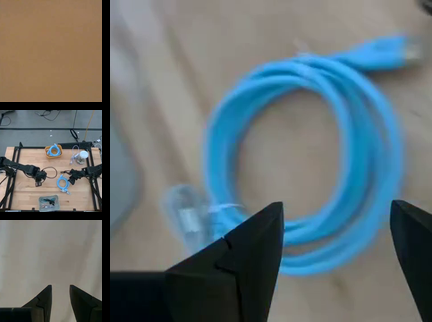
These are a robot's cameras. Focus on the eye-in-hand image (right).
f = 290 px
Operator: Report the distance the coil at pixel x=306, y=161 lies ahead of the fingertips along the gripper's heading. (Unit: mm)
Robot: 83 mm
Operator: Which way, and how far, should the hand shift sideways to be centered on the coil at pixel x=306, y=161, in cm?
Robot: left by 1.1 cm
